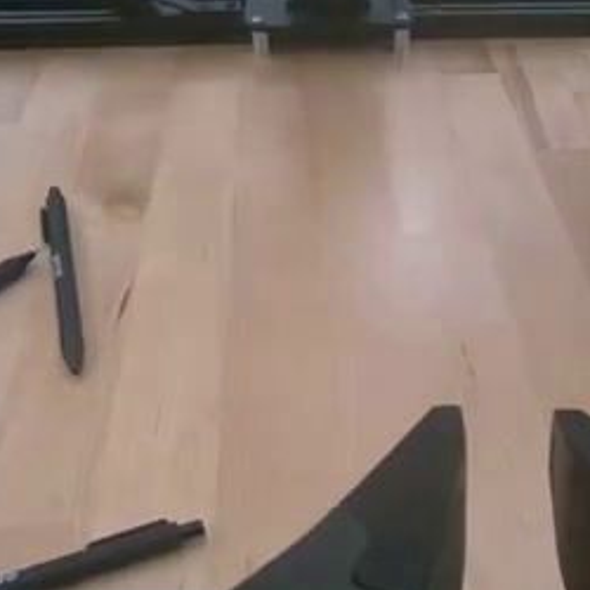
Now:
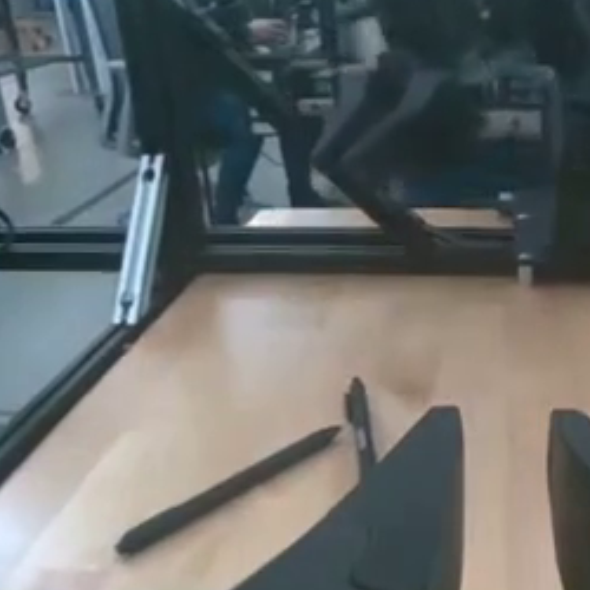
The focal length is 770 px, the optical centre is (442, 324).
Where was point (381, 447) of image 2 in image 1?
[84, 273]
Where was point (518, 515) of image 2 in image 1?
[235, 338]
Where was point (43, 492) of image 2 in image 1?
out of view
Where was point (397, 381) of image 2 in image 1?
[105, 188]
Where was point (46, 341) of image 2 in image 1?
out of view
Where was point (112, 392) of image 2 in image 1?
out of view
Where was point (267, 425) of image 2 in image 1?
out of view
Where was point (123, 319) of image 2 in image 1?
out of view
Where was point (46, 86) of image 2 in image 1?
out of view
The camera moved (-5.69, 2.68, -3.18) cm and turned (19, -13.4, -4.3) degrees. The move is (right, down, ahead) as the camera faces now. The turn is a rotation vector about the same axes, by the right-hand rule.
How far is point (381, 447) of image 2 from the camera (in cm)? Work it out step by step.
Same point in image 1: (84, 273)
Lens distortion: small
With the camera's turn undone = (84, 273) rotated by (-19, 13.4, 4.3) degrees = (274, 509)
Disparity in x = 274 - 381 = -107 px
Pixels from centre = 274 - 442 = -168 px
Depth = (focal length * move right - pixels from centre * move ahead) / disparity = (770 * (-5.69) - (-168) * (-3.18)) / (-107) = (-4381.3 - 534.24) / (-107) = -4915.54 / (-107) = 45.9 cm
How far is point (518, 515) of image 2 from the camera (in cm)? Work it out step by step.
Same point in image 1: (235, 338)
Lens distortion: small
With the camera's turn undone = (235, 338) rotated by (-19, 13.4, 4.3) degrees = (404, 591)
Disparity in x = 404 - 518 = -114 px
Pixels from centre = 404 - 442 = -38 px
Depth = (focal length * move right - pixels from centre * move ahead) / disparity = (770 * (-5.69) - (-38) * (-3.18)) / (-114) = (-4381.3 - 120.84) / (-114) = -4502.14 / (-114) = 39.5 cm
